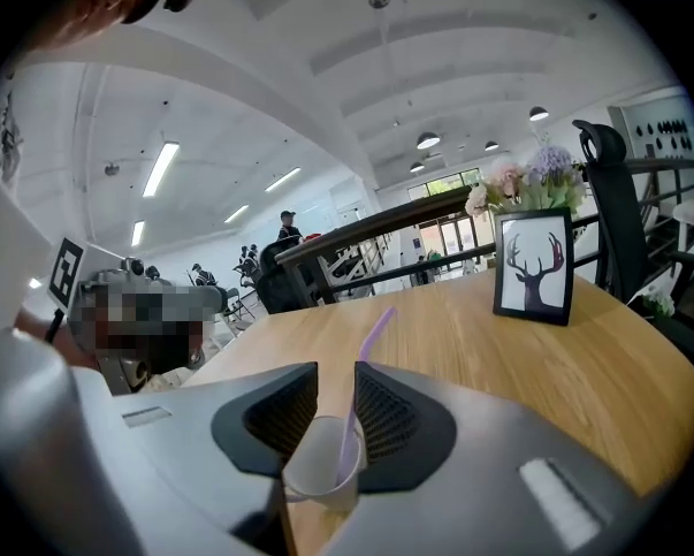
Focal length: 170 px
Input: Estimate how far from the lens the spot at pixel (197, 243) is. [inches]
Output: Approx. 181.2 in
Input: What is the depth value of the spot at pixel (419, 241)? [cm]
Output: Approx. 770.3 cm
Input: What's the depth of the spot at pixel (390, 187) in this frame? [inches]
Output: Approx. 267.9 in
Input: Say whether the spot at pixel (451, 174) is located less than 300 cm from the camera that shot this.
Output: Nope
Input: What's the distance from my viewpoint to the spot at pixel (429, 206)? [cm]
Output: Approx. 54.7 cm
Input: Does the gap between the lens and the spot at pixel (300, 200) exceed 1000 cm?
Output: Nope
